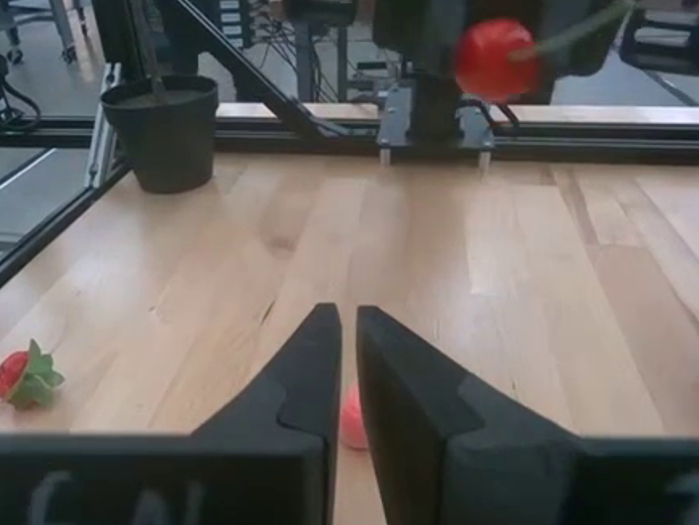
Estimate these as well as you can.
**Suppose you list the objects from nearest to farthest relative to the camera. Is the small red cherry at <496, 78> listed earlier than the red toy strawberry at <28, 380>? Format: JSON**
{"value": "yes"}

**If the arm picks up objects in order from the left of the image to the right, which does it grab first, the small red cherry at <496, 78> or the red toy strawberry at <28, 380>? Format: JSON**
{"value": "the red toy strawberry"}

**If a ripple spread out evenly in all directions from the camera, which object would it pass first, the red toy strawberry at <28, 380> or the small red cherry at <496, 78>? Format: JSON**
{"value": "the small red cherry"}

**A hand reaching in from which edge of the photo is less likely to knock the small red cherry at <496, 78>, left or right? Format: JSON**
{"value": "left"}

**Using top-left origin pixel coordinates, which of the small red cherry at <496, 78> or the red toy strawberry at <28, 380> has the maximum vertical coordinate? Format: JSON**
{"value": "the red toy strawberry"}

